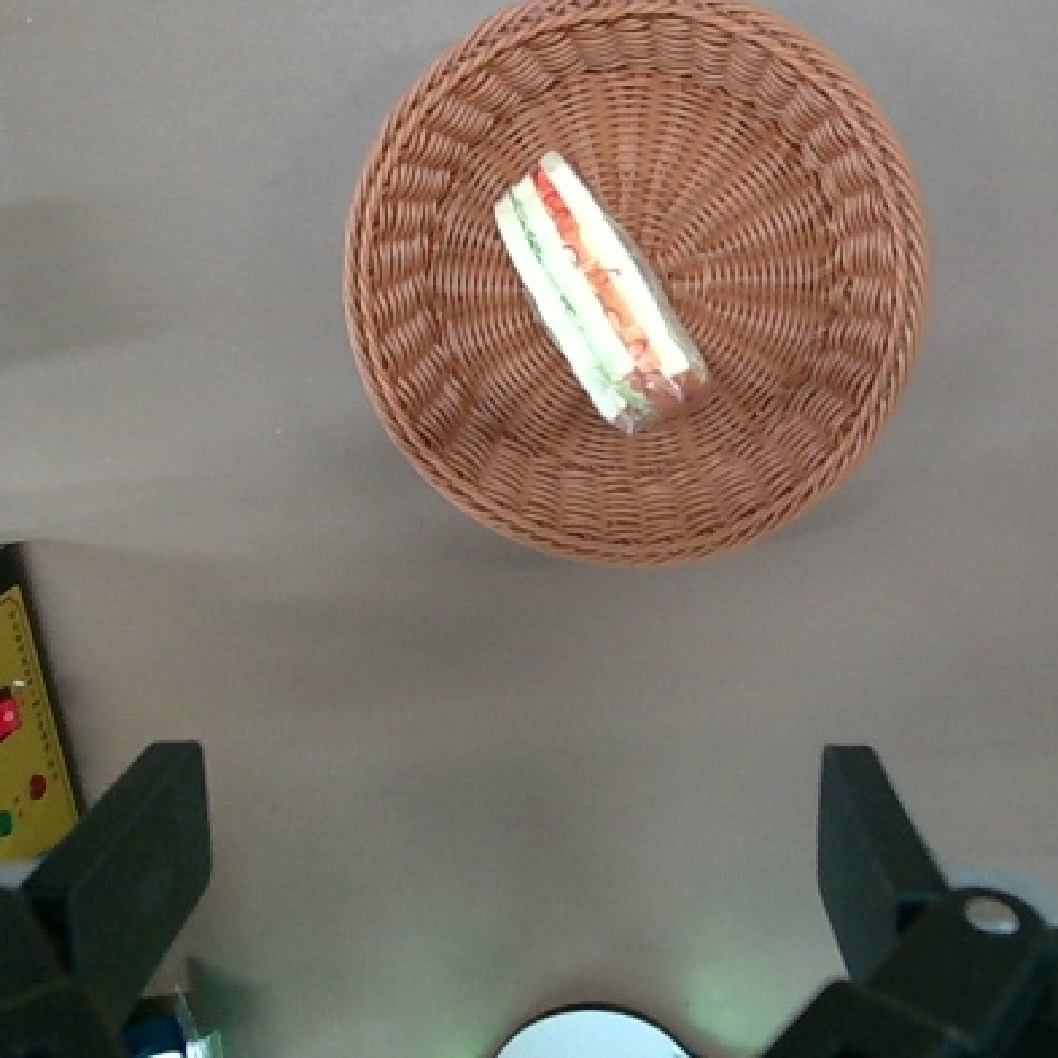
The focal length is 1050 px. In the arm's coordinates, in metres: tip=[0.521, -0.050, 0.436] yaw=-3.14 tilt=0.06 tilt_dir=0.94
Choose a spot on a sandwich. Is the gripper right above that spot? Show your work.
Sandwich: at (593, 292)
Spot straight below the gripper: (592, 395)
Gap right in the picture ≈ 0.000 m
Gap up in the picture ≈ 0.044 m
Picture right, in the arm's axes = (cos(yaw), sin(yaw)) = (cos(-3.14), sin(-3.14)) = (-1.000, -0.002)
Picture up, in the arm's axes = (-sin(yaw), cos(yaw)) = (0.002, -1.000)
Move = gap right * picture right + gap up * picture up = 0.000 * (-1.000, -0.002) + 0.044 * (0.002, -1.000) = (0.000, -0.044) m
Goal = tip + move = (0.521, -0.050) + (0.000, -0.044) = (0.521, -0.094) m
Distance to move = sqrt(0.000^2 + (-0.044)^2) = 0.044 m
Lined up (within 0.02 m)? 0.044 >= 0.02, so no
